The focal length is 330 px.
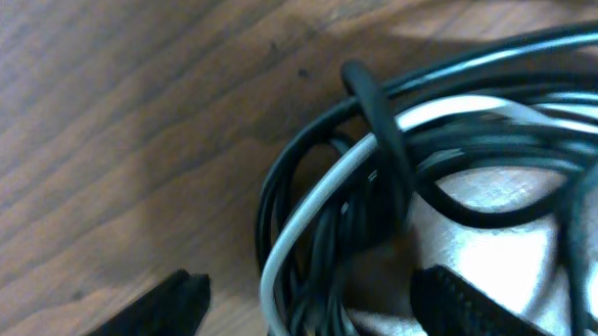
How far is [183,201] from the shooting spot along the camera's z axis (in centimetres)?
11.2

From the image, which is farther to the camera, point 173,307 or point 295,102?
point 295,102

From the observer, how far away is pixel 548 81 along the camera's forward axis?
8.2 cm

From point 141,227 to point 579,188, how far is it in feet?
0.443

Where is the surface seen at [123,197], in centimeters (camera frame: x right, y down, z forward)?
(-6.0, 1.0, 11.6)

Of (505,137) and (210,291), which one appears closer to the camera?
(505,137)

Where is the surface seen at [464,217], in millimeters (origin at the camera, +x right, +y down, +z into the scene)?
(48, 14, 95)

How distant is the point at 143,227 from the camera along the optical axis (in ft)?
0.381

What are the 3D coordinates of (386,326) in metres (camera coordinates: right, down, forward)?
(0.028, 0.051, 0.105)

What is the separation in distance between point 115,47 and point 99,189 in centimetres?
4.8

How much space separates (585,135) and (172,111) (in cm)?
11.7

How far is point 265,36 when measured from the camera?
0.099m

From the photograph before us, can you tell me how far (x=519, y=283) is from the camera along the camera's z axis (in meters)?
0.096

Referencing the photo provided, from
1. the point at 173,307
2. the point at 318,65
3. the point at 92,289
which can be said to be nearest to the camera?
the point at 173,307

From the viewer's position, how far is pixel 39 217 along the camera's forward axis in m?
0.124

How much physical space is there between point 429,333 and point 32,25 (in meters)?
0.154

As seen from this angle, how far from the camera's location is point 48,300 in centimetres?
12.9

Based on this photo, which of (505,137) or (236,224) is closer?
(505,137)

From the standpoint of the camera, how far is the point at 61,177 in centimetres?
11.9

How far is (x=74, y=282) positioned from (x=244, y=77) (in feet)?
0.329

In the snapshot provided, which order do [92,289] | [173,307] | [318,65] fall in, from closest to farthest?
[173,307] < [318,65] < [92,289]

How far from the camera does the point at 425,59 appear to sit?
0.300ft

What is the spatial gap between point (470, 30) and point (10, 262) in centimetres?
17.8
